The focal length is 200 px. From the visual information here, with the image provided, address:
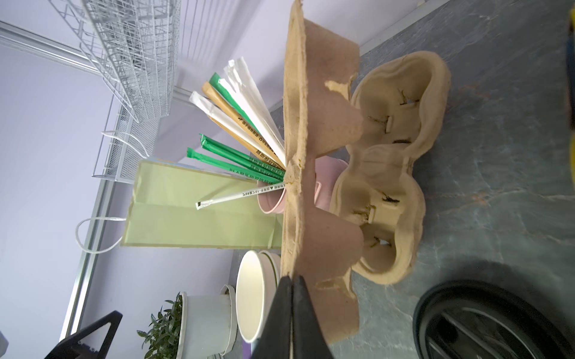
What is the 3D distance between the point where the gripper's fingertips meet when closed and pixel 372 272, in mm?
131

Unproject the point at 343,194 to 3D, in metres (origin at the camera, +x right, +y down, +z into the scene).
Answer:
(0.063, 0.024, 0.243)

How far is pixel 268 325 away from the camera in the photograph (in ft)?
0.21

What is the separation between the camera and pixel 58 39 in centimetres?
51.0

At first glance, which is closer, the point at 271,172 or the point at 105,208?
the point at 271,172

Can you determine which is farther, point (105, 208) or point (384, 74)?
point (105, 208)

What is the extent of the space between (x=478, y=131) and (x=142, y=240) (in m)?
0.40

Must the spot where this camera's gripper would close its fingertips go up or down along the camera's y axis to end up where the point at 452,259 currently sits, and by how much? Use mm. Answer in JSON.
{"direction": "down", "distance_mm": 23}

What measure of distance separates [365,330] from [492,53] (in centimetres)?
30.2

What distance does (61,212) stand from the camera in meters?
0.52

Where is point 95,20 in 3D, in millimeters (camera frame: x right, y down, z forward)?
(-153, -111, 157)

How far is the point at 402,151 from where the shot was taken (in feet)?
0.61

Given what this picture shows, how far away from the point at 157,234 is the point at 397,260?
11.65 inches

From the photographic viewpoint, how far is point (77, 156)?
0.54 metres

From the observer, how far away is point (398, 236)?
17.6 cm

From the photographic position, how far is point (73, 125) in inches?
21.42

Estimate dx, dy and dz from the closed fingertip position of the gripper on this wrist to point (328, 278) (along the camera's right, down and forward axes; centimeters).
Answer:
(2.1, 0.2, 1.3)

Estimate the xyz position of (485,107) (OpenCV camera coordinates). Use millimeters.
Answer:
(176, -56, 182)

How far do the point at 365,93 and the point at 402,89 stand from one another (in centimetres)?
3.9

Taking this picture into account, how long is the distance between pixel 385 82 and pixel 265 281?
244 millimetres

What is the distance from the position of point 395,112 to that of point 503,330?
0.20m

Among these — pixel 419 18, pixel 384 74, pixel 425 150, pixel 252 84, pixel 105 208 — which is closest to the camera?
pixel 425 150

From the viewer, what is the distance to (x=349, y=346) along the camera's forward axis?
257 millimetres

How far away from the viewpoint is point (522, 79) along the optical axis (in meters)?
0.16

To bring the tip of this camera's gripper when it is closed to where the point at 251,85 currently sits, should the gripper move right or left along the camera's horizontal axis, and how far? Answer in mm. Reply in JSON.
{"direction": "left", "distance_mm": 38}

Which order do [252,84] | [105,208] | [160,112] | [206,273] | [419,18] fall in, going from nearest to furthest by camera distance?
[252,84]
[419,18]
[160,112]
[105,208]
[206,273]

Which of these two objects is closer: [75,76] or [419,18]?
[419,18]
